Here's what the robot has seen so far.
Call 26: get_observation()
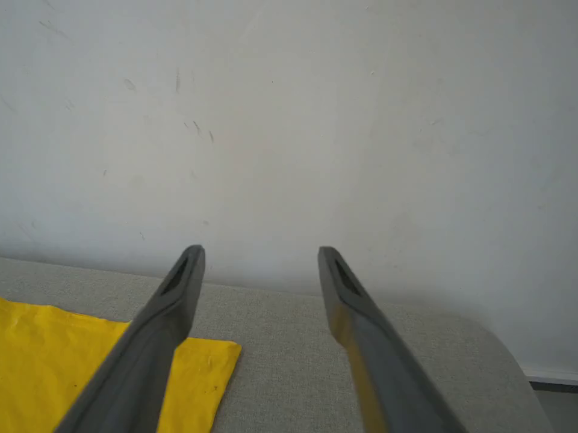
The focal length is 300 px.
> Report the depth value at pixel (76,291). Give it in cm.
39.7 cm
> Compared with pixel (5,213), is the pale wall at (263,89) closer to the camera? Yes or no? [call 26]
Yes
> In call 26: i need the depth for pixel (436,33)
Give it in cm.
29.8 cm
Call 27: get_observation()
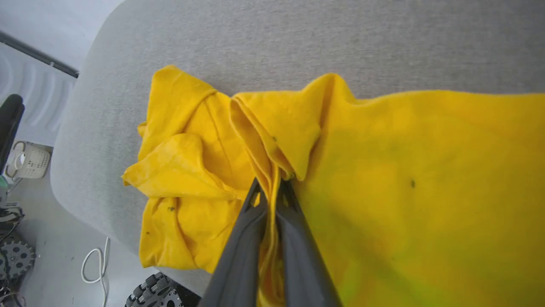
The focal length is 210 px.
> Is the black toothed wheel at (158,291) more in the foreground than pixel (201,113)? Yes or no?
No
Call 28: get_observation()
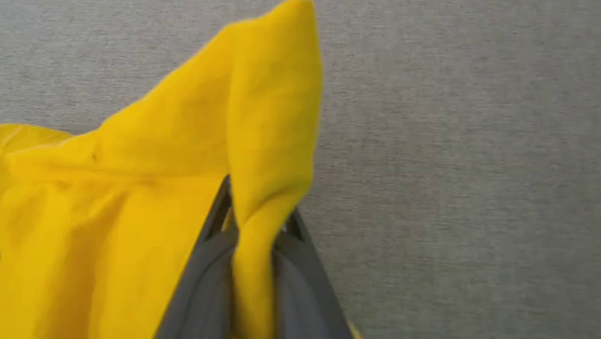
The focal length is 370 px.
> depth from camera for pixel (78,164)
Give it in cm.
15.0 cm
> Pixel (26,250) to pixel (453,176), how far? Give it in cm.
19.3 cm
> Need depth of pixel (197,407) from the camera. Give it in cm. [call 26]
28.6 cm
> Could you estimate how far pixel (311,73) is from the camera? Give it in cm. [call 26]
33.0 cm
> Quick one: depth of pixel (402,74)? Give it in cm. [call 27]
14.1 cm
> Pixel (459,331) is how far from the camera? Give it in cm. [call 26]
41.2 cm
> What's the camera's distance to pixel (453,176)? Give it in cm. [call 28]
18.8 cm
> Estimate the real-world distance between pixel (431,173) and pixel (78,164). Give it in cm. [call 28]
16.2 cm
